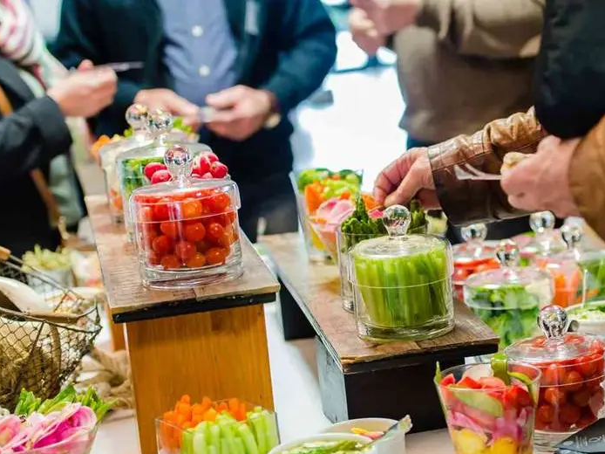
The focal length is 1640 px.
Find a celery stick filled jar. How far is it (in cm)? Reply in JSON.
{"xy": [402, 283], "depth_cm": 203.7}
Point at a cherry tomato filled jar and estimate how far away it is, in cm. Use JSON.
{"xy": [187, 228], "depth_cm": 211.1}
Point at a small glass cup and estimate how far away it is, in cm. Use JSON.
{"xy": [491, 419], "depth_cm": 189.5}
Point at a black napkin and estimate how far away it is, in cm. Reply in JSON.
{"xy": [601, 453], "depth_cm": 189.8}
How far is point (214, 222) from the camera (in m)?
2.12
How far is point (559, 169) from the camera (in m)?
1.65
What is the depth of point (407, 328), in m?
2.05
